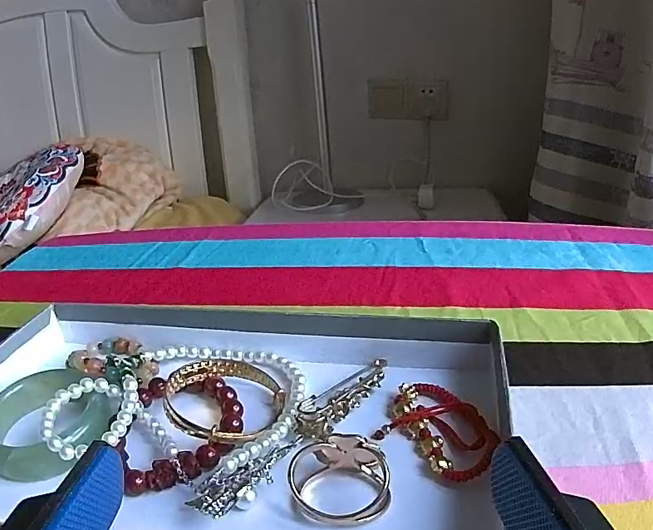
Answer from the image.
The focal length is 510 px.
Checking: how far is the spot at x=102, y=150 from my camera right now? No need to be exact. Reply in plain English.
I'd say 43 inches.
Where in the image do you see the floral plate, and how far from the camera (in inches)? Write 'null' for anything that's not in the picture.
null
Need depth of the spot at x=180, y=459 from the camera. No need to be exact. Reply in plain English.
Its depth is about 8 inches.
